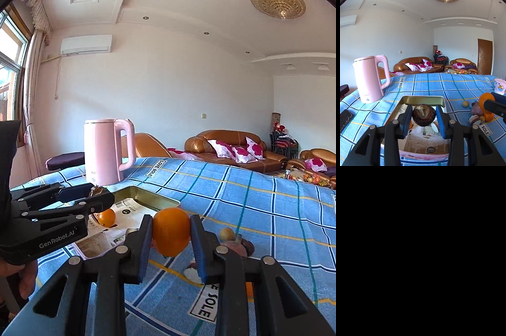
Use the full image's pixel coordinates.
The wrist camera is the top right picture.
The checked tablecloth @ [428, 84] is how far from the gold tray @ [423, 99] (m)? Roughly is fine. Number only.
0.16
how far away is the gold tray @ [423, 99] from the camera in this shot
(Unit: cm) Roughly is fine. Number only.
28
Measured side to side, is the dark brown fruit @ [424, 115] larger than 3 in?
no
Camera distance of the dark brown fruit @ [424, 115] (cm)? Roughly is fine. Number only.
11
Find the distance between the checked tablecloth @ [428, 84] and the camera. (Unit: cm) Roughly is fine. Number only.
43
